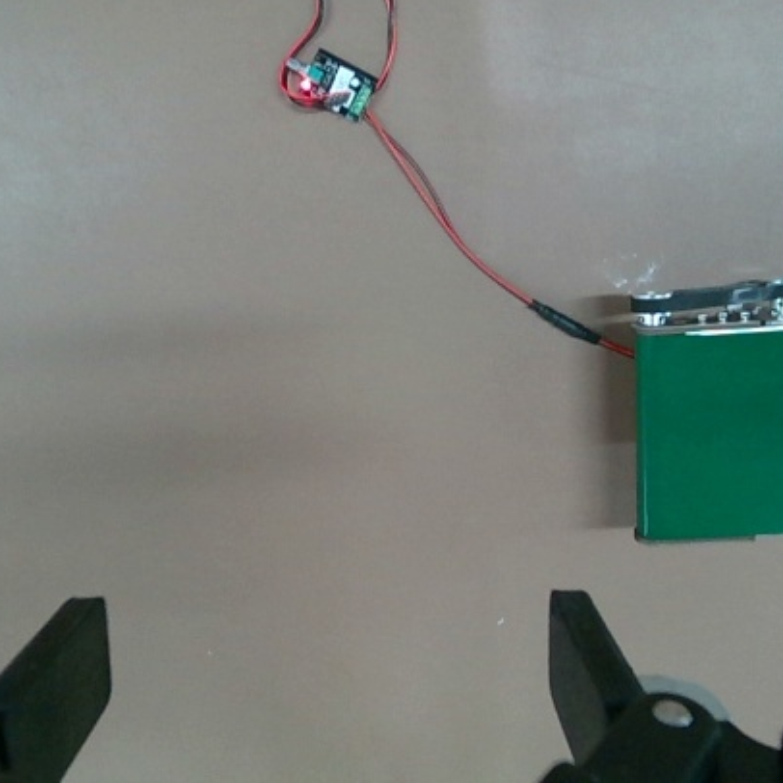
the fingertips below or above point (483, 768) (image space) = above
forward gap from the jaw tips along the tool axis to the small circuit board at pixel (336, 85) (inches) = 16
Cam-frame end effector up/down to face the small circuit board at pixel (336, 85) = up
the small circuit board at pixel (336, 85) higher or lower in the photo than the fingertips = higher
